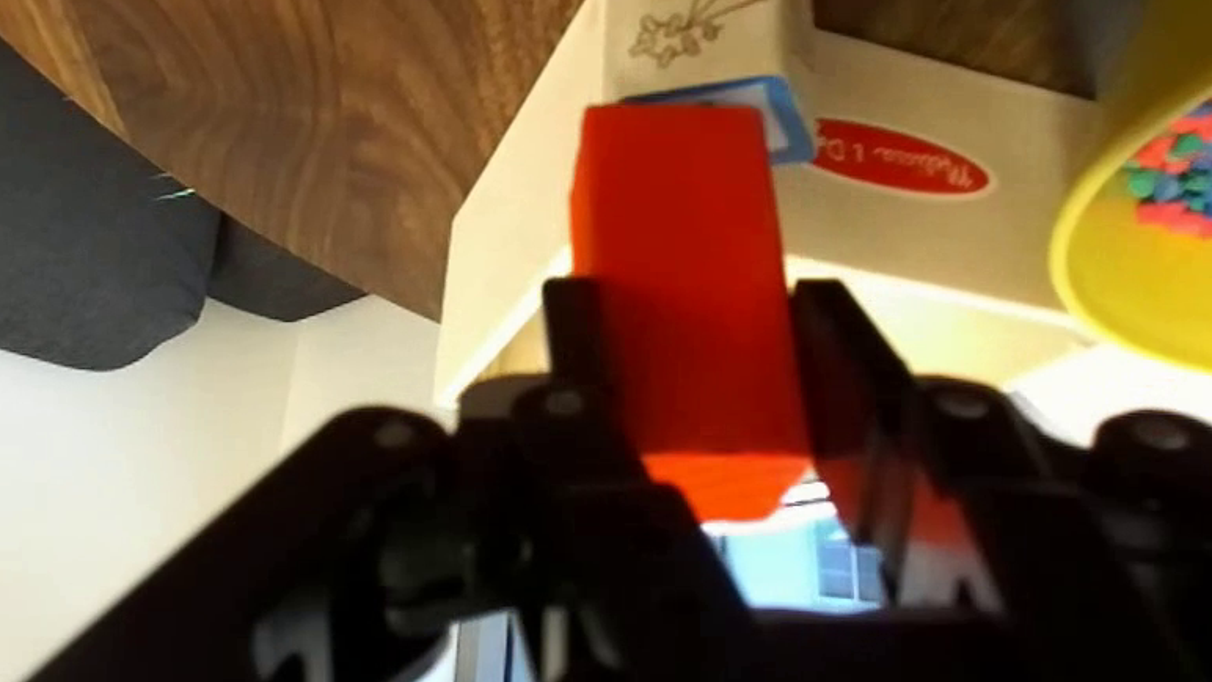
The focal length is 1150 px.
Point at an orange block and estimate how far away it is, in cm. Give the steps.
Location: (672, 184)
Opposite edges: (657, 103), (713, 519)
Span in the image = sqrt((713 - 657)^2 + (519 - 103)^2) = 420 px
Physical span ≈ 6.4 cm
Distance from the camera = focal length * physical span / span in the image = 1150 * 6.4 / 420 = 17.5 cm
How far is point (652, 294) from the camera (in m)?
0.17
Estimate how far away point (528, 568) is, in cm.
12.2
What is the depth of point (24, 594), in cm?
144.2
